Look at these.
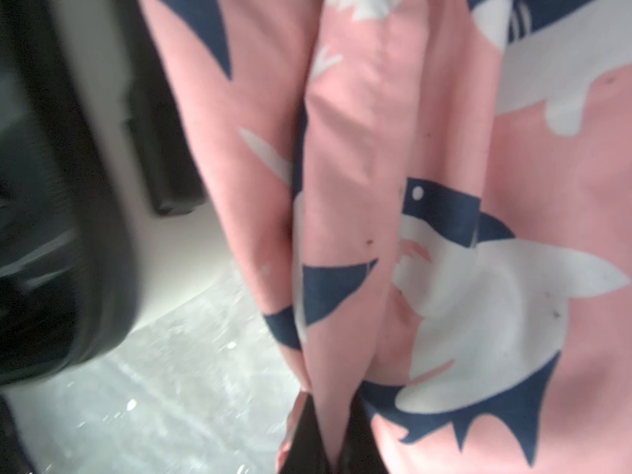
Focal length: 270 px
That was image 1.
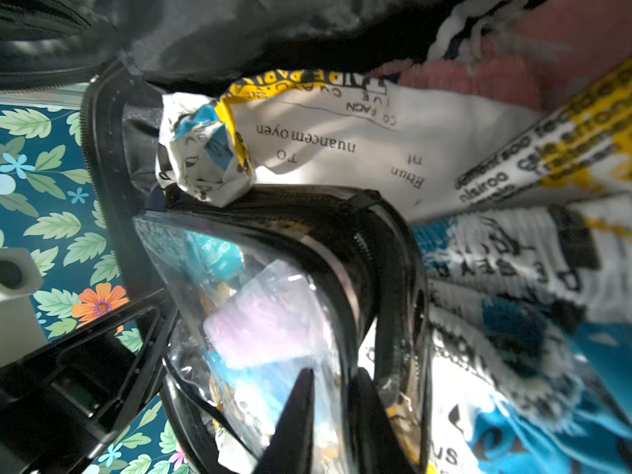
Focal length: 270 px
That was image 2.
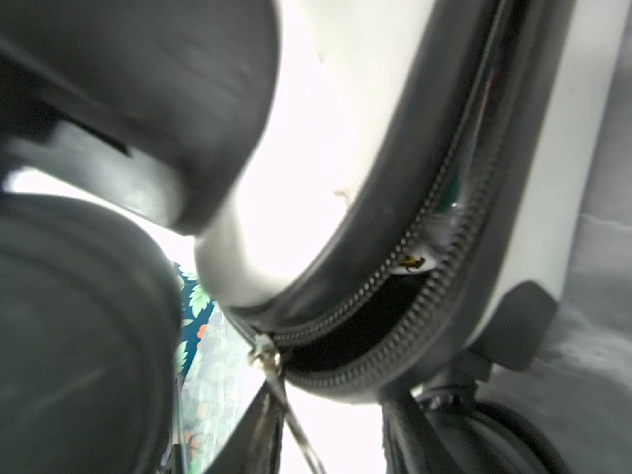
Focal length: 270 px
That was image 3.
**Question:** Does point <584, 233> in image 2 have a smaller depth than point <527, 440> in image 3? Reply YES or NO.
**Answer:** YES

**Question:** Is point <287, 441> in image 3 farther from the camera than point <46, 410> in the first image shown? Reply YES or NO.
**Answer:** NO

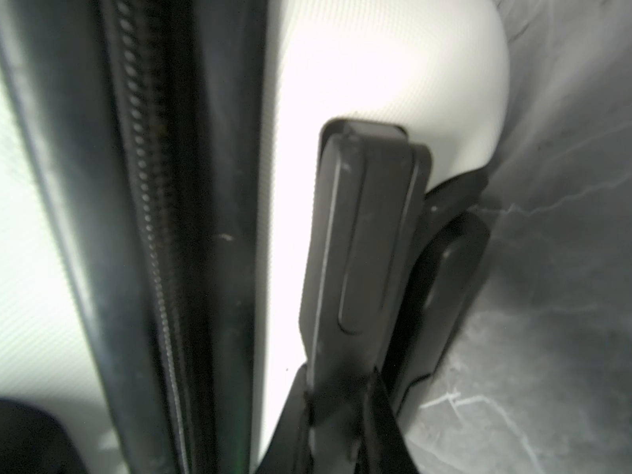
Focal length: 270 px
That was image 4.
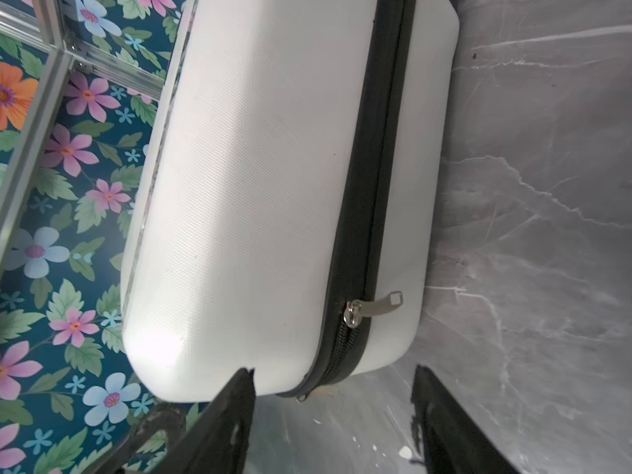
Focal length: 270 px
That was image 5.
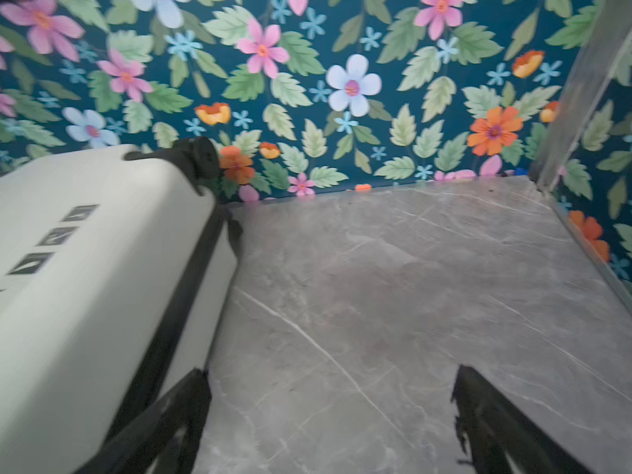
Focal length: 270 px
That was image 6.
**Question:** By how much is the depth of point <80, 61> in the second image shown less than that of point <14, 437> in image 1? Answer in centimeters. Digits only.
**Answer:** 29.6

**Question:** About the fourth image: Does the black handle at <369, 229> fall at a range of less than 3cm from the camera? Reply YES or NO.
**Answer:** NO

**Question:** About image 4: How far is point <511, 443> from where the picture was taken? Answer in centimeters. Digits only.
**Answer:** 10.7

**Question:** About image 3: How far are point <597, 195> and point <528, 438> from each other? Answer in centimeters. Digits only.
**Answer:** 10.4

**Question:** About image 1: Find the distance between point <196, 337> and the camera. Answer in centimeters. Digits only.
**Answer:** 24.5

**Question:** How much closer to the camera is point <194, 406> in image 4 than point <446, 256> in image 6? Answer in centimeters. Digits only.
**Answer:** 31.1

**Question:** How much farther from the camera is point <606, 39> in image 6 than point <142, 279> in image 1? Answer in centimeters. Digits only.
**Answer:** 20.7

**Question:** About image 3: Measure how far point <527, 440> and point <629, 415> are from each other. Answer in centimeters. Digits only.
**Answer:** 3.5

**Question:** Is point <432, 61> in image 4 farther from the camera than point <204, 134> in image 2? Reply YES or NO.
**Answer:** NO

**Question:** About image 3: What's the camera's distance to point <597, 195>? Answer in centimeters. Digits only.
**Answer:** 11.4

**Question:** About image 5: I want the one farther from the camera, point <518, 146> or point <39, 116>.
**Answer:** point <39, 116>

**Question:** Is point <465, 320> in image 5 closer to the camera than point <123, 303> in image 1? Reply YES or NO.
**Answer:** NO

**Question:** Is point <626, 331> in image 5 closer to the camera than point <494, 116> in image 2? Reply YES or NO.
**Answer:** NO

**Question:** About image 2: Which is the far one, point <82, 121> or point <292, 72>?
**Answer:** point <82, 121>

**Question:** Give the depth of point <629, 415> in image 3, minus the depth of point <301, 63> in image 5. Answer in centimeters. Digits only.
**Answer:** -4.8

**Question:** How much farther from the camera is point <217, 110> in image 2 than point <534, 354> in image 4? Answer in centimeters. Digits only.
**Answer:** 2.4

